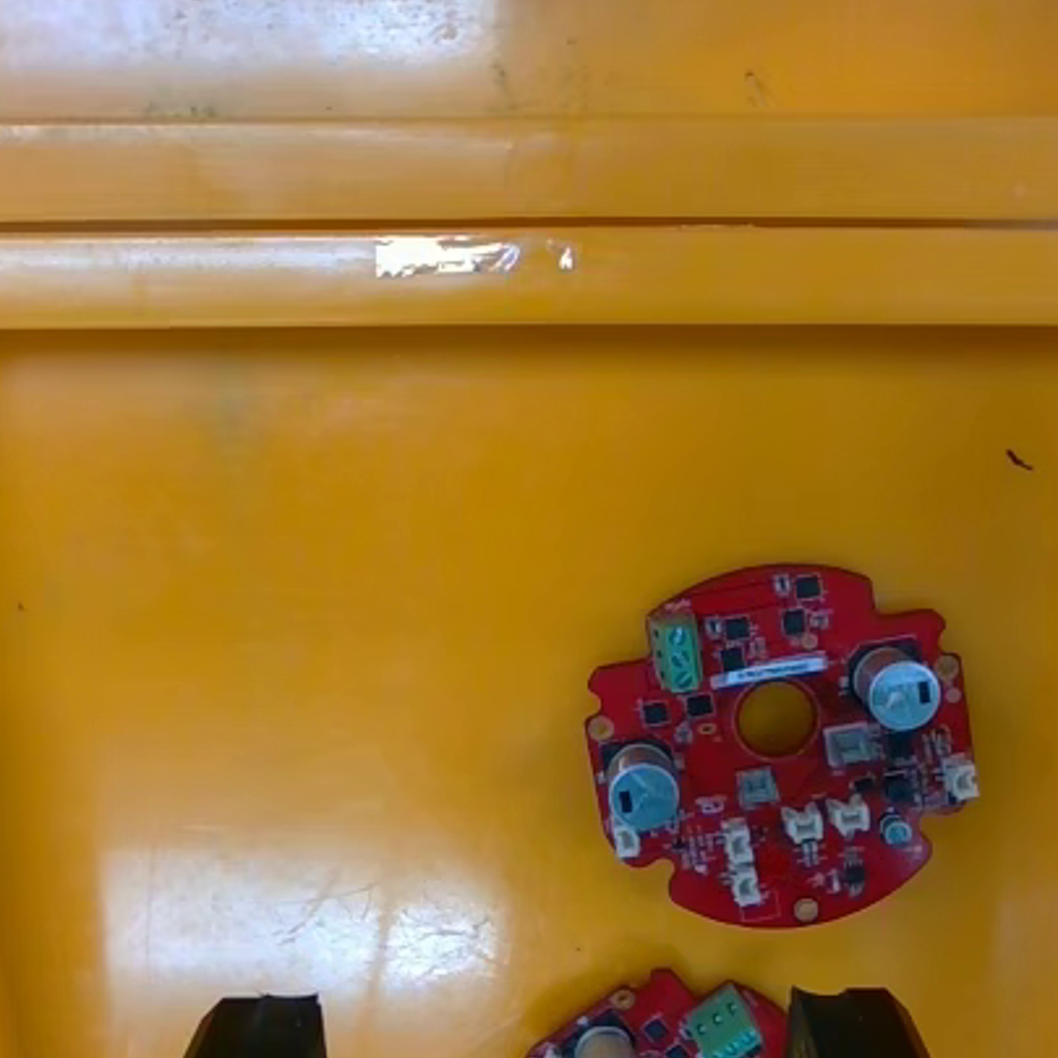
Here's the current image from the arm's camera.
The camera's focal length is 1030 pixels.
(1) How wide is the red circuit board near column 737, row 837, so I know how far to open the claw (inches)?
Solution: My estimate is 3.6 in.
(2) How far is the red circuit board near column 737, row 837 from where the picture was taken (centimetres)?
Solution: Looks like 24.6 cm.
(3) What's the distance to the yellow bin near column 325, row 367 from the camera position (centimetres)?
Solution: Roughly 23.1 cm from the viewpoint.
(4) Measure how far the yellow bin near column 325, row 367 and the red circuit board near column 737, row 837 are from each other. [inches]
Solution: They're about 5.8 in apart.
